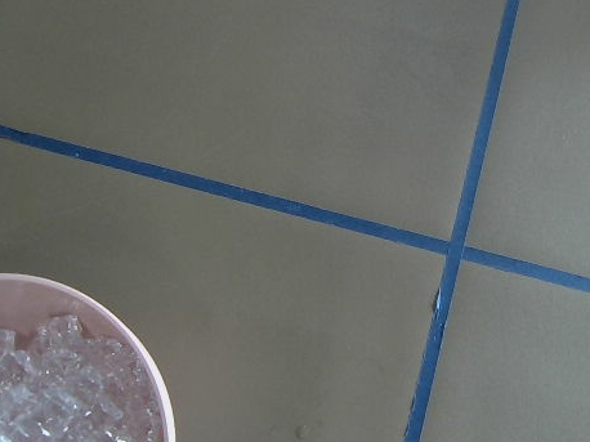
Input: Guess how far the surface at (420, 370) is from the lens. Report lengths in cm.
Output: Its depth is about 41.0 centimetres.
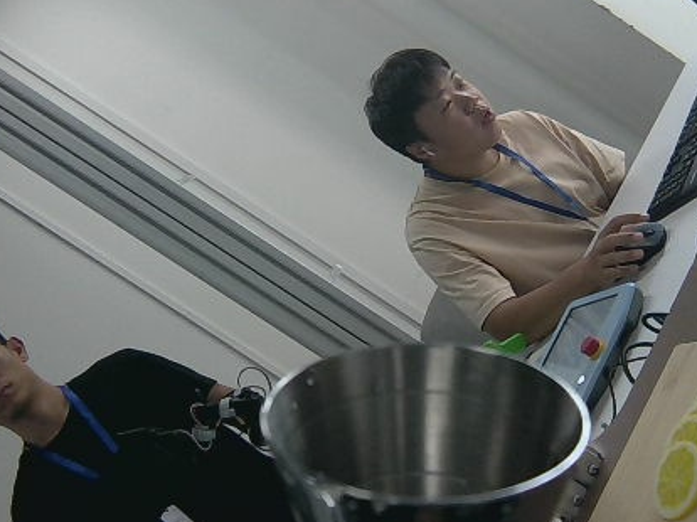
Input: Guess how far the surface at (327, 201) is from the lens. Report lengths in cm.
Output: Its depth is about 272.0 centimetres.
